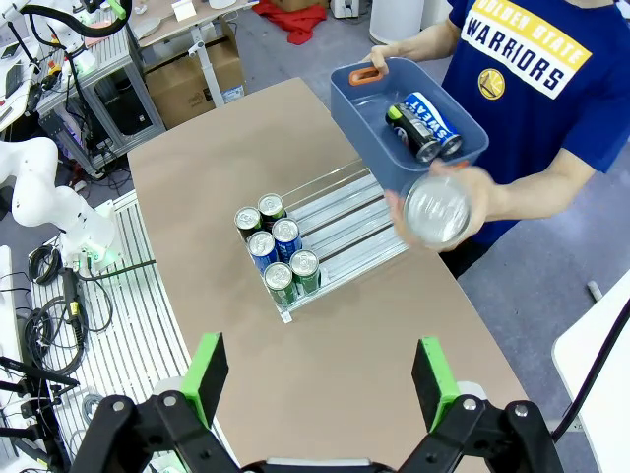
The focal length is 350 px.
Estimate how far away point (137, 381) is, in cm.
81.2
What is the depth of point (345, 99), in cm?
58.9
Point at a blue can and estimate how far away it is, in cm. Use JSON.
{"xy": [416, 102], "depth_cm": 60.2}
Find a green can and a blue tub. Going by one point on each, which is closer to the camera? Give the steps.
Green can: at (305, 263), depth ≈ 63.8 cm
Blue tub: at (379, 145), depth ≈ 55.2 cm
Depths: 55.2 < 63.8
Closer to the camera: blue tub
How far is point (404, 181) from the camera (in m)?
0.560
